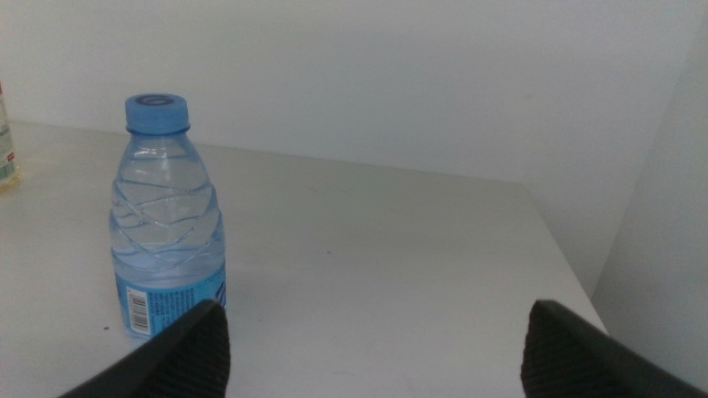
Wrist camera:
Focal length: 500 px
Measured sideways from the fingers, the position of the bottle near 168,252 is 11 centimeters to the left.
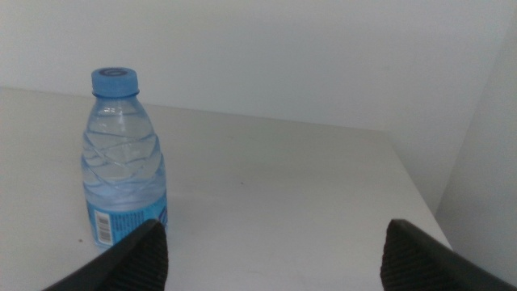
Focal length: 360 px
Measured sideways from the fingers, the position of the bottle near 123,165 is 11 centimeters to the left.
